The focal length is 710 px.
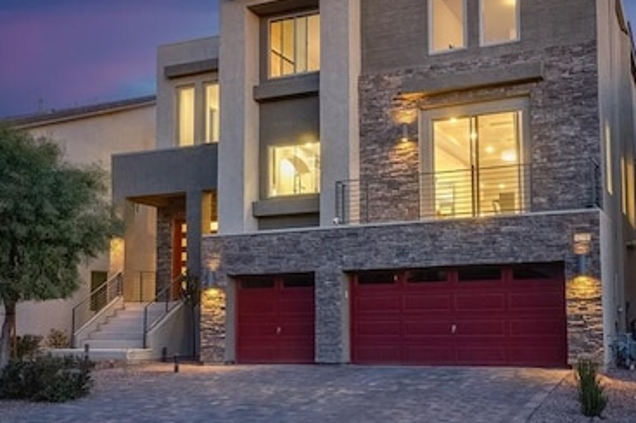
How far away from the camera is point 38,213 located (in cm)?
1576

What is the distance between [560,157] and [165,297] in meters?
14.1

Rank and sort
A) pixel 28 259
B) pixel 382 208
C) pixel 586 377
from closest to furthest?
pixel 586 377 → pixel 28 259 → pixel 382 208

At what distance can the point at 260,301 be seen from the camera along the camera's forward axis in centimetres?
1932

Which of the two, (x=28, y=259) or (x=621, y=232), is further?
(x=621, y=232)

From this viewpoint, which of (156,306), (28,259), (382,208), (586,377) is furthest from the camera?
(156,306)

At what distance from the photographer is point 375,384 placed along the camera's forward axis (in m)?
14.3

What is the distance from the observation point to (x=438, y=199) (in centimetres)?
1848

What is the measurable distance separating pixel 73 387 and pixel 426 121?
10.7m

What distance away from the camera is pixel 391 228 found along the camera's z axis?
1741 centimetres

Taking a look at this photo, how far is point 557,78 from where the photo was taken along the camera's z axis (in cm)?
1723

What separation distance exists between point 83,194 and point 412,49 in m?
9.09

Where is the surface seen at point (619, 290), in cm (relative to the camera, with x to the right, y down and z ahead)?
(813, 212, 1822)

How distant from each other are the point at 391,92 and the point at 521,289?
21.3 ft

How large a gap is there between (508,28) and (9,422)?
14.4m

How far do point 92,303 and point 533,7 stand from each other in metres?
17.4

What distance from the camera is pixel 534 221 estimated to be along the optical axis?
1579 centimetres

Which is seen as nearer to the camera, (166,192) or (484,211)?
(484,211)

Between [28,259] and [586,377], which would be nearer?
[586,377]

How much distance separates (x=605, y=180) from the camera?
17206mm

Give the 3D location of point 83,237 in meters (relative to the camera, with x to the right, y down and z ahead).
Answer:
(-5.16, 0.61, 16.51)

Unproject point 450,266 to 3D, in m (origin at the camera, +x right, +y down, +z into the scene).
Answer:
(3.20, 1.33, 16.83)

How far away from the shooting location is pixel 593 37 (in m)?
17.0
